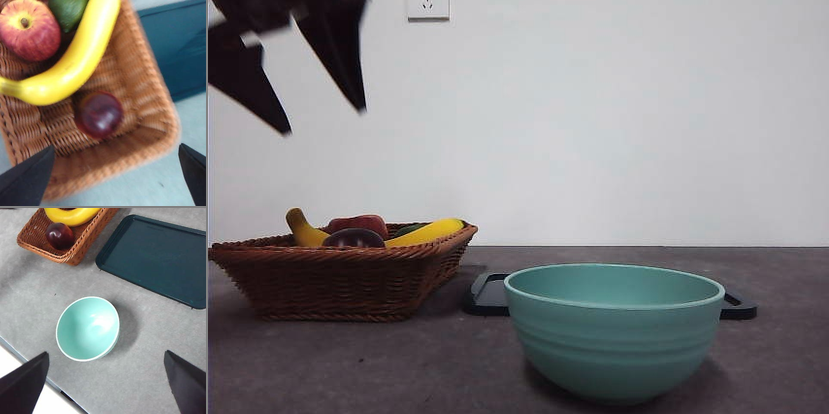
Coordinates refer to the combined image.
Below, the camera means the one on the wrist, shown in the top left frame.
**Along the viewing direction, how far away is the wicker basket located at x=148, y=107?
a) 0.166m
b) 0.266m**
b)

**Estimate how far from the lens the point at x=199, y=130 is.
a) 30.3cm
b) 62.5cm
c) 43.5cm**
a)

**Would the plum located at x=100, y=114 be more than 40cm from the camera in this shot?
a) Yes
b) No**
b)

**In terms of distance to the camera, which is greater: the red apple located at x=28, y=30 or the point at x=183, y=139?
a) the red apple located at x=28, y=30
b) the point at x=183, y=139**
b)

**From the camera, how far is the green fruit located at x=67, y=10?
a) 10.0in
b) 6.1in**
a)

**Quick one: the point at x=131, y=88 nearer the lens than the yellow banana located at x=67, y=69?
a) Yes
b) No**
b)

